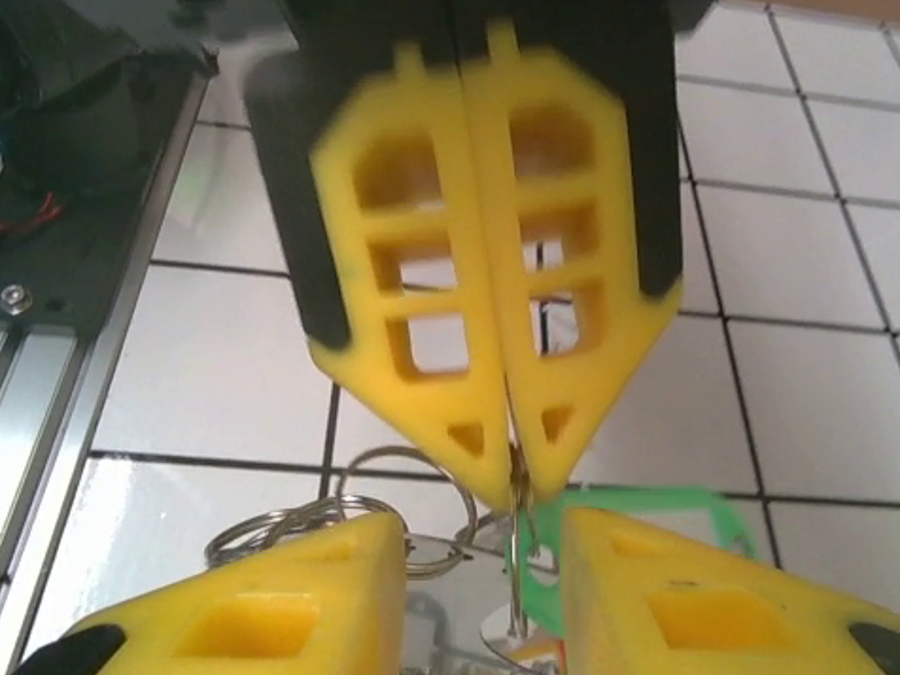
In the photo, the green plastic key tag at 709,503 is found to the right of the gripper.
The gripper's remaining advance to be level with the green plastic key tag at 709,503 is 188 millimetres.
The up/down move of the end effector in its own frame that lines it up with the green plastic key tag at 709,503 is 171 millimetres down.
